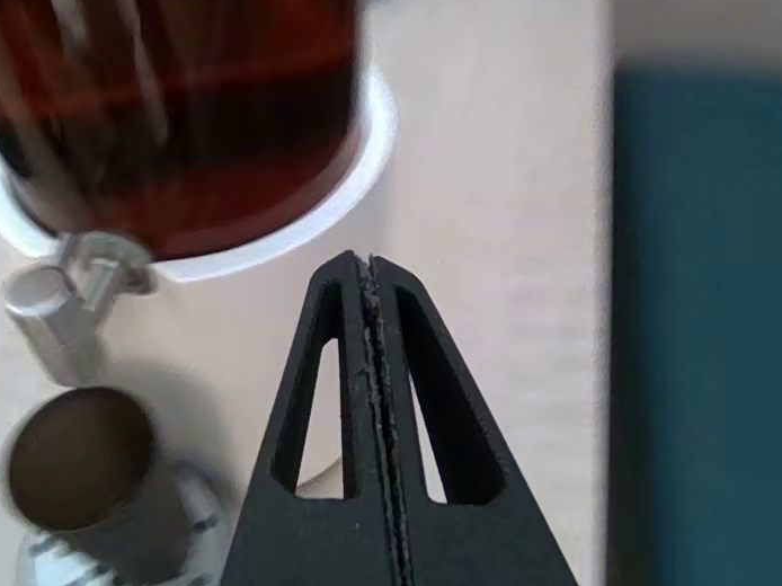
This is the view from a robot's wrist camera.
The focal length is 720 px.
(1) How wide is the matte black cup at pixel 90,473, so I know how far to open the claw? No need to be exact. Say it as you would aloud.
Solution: Sixty-seven millimetres.
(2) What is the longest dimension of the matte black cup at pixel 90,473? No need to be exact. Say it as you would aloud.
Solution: One hundred three millimetres.
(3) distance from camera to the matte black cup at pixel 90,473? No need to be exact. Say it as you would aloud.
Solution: Three hundred forty-one millimetres.
